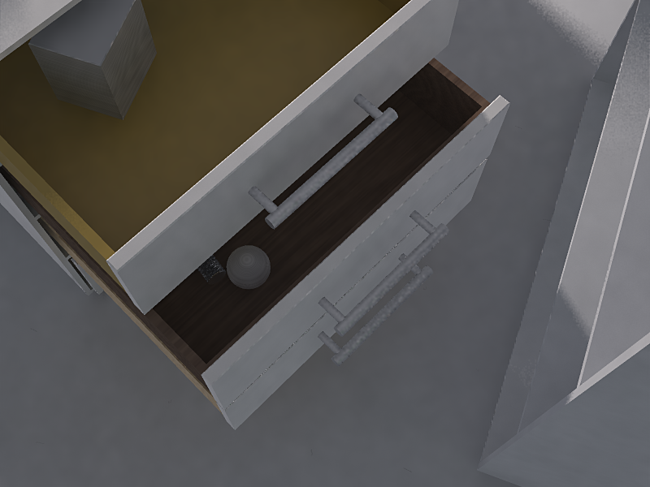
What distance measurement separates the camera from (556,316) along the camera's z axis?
80.7cm

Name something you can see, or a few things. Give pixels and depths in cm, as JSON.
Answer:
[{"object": "box", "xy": [97, 54], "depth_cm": 65.6}]

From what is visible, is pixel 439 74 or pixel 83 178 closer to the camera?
pixel 83 178

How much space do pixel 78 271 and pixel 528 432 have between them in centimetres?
57.5

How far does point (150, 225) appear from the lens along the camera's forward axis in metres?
0.588

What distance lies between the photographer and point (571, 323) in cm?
80.4

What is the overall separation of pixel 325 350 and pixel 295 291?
327 mm

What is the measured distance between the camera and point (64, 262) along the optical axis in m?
0.921

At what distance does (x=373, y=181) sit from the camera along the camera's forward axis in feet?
2.723

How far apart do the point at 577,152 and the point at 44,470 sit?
0.746 meters

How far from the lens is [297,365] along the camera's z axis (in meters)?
0.859

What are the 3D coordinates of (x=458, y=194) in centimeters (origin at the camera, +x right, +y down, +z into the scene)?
(13.6, -5.0, 86.7)

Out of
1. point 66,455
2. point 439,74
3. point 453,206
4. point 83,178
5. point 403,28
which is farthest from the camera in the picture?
point 66,455

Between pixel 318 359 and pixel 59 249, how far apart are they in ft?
1.033

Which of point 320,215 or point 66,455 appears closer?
point 320,215

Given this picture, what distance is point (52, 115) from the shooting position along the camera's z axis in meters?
0.731

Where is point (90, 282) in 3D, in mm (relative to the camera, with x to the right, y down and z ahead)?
(-267, 45, 975)

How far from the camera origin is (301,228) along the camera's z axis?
2.661 ft
